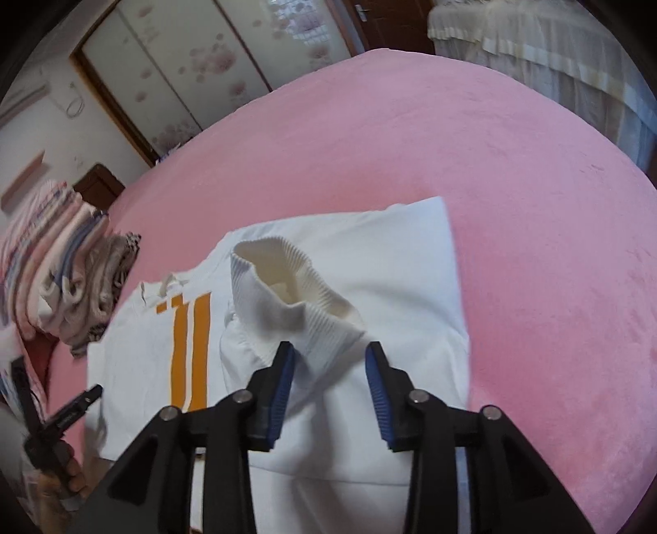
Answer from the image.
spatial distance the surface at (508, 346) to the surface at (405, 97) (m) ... 0.40
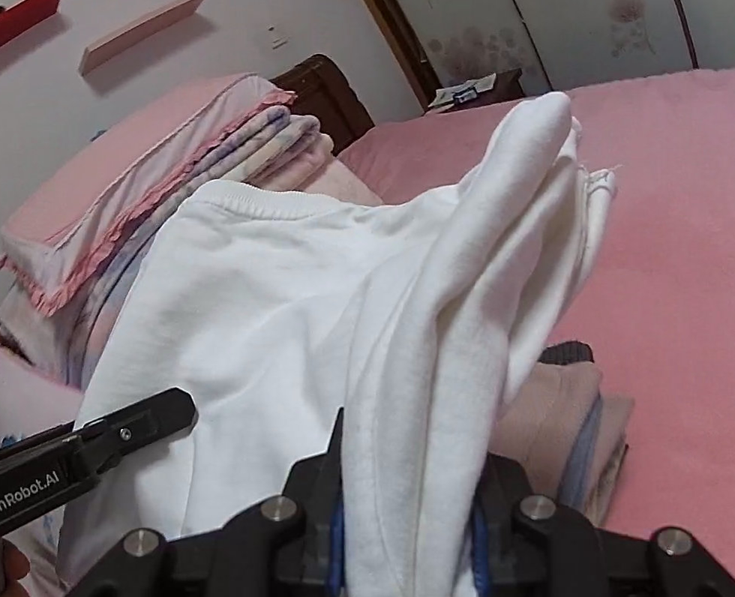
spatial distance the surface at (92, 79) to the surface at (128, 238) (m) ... 0.91
